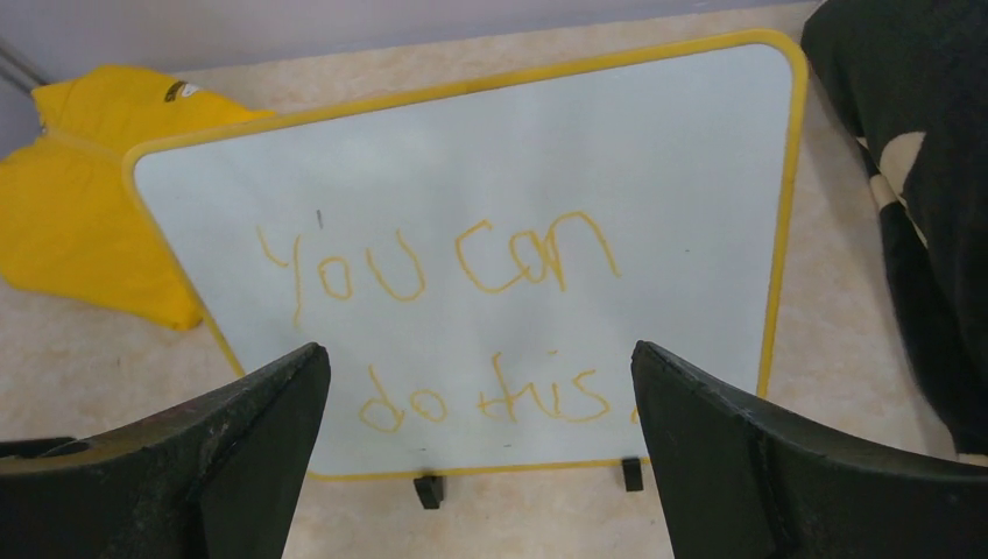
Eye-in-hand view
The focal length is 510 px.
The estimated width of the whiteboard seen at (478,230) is 344 mm.
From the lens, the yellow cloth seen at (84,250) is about 509 mm away.
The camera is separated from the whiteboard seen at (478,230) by 274 mm.
